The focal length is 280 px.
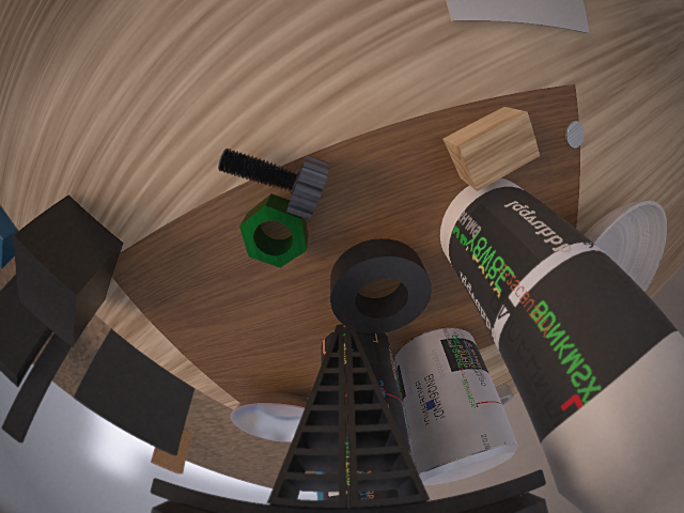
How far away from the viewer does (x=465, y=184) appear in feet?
0.478

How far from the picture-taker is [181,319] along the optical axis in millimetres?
194

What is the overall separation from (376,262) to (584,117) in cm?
16.9

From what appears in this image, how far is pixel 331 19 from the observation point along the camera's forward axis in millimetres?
97

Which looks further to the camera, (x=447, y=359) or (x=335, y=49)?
(x=447, y=359)

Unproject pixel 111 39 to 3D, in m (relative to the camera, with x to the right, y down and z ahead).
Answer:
(-0.126, -0.119, 0.083)

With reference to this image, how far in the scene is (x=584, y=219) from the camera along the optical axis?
0.527ft

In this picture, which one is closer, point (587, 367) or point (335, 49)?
point (587, 367)

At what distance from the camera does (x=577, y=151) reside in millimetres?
131

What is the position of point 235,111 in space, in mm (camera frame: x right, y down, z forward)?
(-52, -71, 119)

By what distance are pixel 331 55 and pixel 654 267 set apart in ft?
1.082

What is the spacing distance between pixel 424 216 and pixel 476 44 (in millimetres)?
102

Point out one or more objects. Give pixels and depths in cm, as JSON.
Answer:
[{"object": "coin", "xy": [574, 134], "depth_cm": 12.3}, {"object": "block", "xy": [493, 146], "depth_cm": 11.3}, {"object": "nut", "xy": [267, 244], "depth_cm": 15.3}, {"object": "can", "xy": [451, 407], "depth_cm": 15.1}, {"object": "bottle", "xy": [576, 350], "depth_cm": 5.9}, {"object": "bolt", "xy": [278, 176], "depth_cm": 12.2}]

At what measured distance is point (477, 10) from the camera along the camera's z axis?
3.51 inches

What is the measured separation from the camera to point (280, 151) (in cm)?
13.2

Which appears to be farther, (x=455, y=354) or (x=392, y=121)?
(x=455, y=354)

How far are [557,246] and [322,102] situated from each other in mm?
120

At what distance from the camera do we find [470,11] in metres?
0.090
